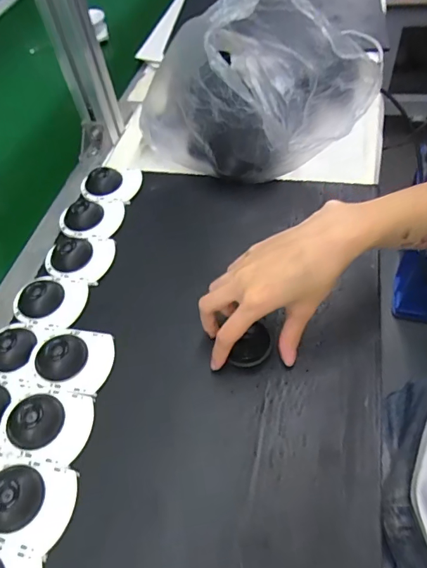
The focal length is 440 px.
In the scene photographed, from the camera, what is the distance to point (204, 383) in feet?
1.289

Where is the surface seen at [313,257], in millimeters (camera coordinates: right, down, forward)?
(75, -20, 327)

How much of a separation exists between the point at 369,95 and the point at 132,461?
16.53 inches

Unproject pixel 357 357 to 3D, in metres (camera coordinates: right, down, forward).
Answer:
(0.132, 0.067, 0.398)

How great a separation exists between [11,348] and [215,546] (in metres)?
0.247

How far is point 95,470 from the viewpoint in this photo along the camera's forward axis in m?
0.352

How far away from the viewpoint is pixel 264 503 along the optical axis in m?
0.339

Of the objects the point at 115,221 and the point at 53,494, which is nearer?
the point at 53,494

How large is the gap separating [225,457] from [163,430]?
0.184 ft

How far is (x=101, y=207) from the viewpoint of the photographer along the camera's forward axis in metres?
0.525

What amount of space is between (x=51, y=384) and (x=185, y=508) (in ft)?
0.525

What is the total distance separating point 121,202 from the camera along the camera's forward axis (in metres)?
0.528

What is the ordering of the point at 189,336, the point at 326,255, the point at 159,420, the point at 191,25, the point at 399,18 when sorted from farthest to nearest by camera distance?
the point at 399,18
the point at 191,25
the point at 189,336
the point at 159,420
the point at 326,255

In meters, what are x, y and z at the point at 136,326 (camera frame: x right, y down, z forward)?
(-0.077, 0.043, 0.434)

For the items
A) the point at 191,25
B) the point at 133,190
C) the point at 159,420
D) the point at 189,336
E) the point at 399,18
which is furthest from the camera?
the point at 399,18

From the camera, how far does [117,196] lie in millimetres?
532

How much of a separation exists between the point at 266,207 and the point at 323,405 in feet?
0.788

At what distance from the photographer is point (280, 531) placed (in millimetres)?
329

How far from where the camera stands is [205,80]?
1.339 ft

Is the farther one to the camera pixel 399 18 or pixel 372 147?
pixel 399 18

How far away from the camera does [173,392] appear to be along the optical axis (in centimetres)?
39.0

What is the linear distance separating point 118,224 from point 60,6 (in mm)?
270

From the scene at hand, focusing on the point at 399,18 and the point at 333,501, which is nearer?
the point at 333,501
